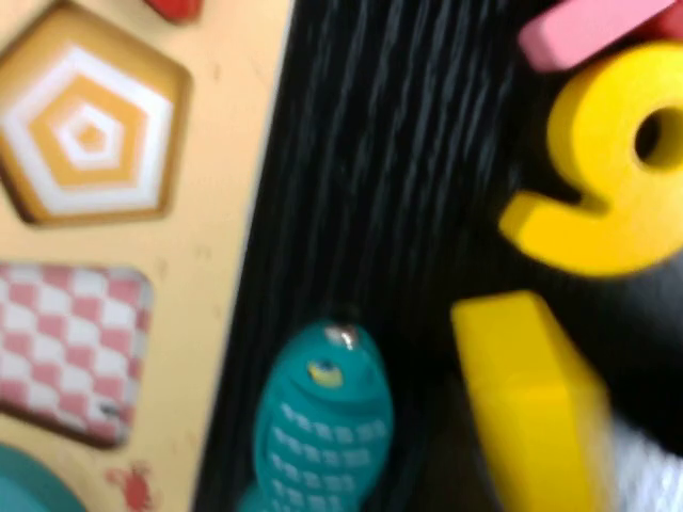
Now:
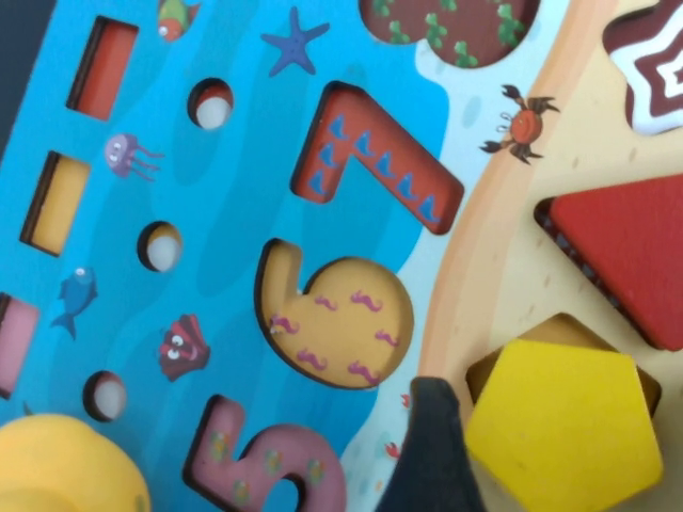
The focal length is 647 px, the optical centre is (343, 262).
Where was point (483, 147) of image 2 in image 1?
out of view
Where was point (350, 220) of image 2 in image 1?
out of view
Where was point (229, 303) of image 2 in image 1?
out of view
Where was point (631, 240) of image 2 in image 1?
out of view
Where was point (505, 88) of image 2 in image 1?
out of view
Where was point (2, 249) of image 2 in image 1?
out of view
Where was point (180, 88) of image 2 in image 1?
out of view
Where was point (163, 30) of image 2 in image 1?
out of view
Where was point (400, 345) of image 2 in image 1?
out of view
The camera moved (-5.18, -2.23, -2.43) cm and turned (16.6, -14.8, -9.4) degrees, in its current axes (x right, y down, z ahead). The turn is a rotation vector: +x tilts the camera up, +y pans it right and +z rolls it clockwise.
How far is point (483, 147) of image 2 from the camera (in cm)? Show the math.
Match in image 1: out of view, so can't triangulate
Depth by eye ≈ 12.2 cm
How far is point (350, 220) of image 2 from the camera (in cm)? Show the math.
Match in image 1: out of view, so can't triangulate
Depth by eye ≈ 12.8 cm
